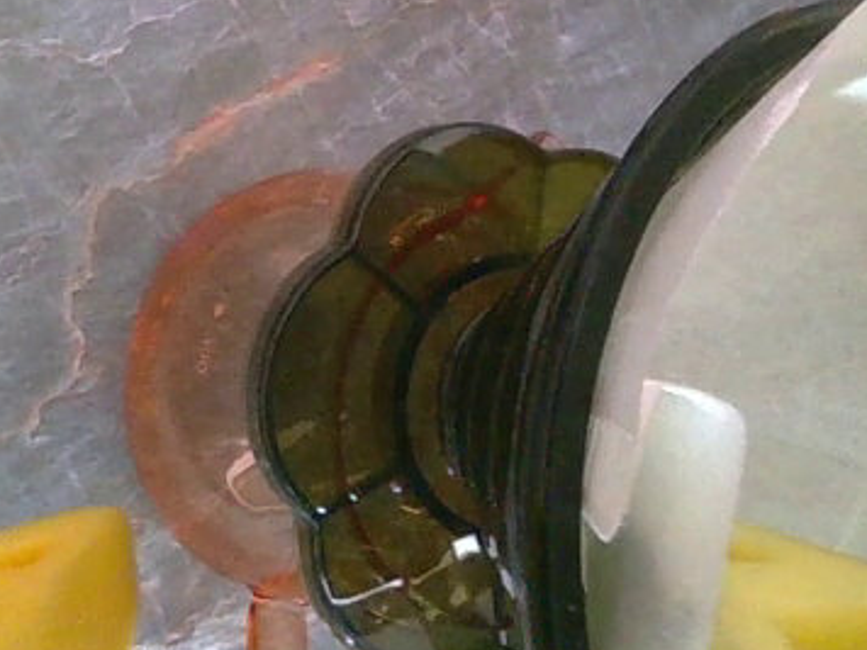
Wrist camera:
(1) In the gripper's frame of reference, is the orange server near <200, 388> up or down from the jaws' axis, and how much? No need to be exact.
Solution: Move 7 cm down.
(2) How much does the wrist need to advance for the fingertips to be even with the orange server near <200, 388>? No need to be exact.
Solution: 12 cm from the fingertips.
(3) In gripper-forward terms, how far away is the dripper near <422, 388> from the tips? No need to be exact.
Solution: 6 cm in the pointing direction.
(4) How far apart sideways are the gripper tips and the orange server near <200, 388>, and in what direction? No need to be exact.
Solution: About 4 cm left.
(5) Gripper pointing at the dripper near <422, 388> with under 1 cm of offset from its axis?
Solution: No.
